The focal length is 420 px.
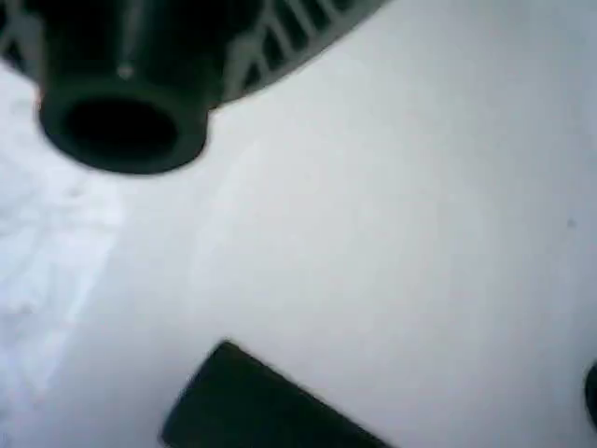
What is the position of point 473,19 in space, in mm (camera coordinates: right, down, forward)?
(66, -73, 156)

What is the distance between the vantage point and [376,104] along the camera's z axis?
0.172 metres

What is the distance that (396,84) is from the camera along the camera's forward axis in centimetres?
16.8

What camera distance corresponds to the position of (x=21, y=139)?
0.609 ft

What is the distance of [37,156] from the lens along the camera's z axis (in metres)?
0.188

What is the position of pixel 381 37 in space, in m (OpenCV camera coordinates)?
(0.034, -0.068, 0.160)

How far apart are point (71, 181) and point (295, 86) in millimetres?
111

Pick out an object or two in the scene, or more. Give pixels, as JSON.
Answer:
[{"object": "black sleeve", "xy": [122, 126]}]

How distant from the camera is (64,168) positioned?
0.623 ft

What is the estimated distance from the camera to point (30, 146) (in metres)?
0.186

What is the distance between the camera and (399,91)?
6.67 inches

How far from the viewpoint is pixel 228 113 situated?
177mm
